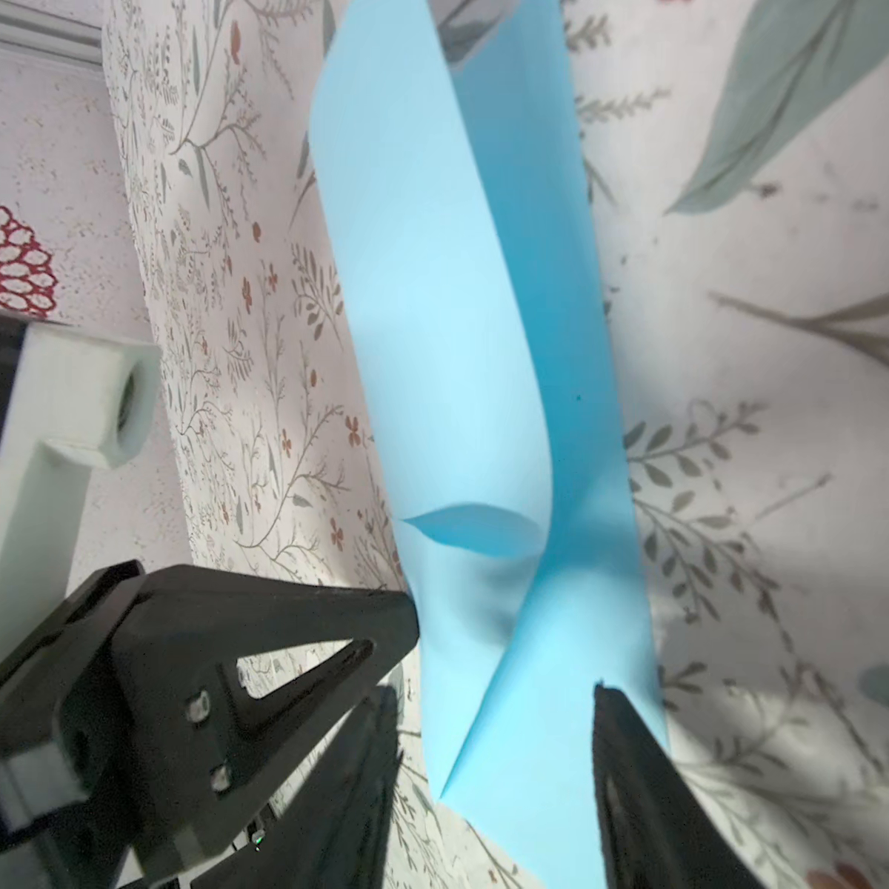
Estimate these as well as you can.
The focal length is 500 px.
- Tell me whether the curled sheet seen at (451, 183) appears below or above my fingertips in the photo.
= Above
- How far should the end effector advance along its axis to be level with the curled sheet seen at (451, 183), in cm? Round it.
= 7
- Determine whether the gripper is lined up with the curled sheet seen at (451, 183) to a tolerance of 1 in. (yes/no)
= No
